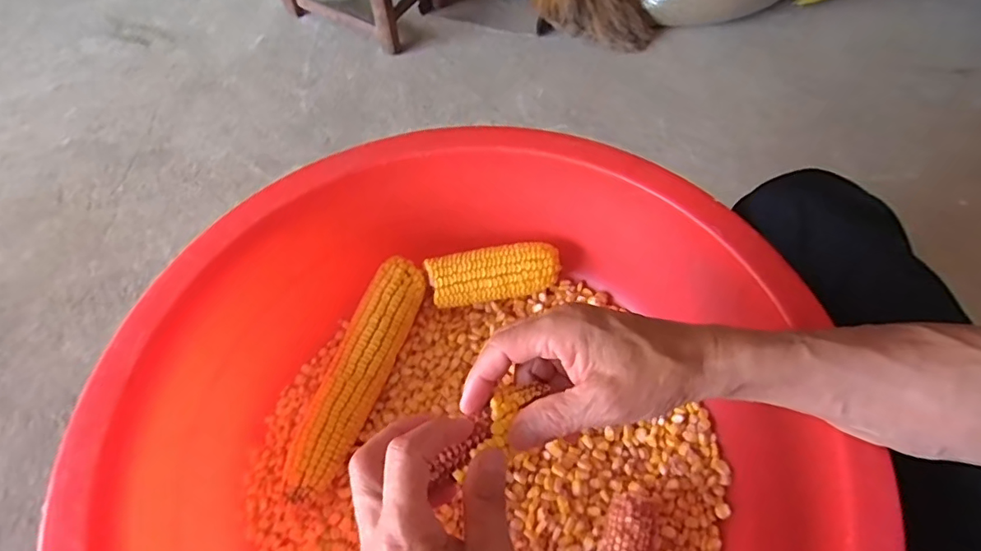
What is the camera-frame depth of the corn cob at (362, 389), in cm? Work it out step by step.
Edge pixels: (411, 261), (297, 497)
True span across the view ≈ 23.4 cm
Span in the image = √((411 − 297)² + (497 − 261)²) = 262 px
Focal length ≈ 530 px
Depth = focal length × true span ÷ span in the image = 530 × 23.4 ÷ 262 = 47.3 cm
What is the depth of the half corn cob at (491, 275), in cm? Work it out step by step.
Edge pixels: (429, 284), (560, 263)
True span across the view ≈ 13.0 cm
Span in the image = √((560 − 429)² + (284 − 263)²) = 133 px
Depth = focal length × true span ÷ span in the image = 530 × 13.0 ÷ 133 = 51.8 cm
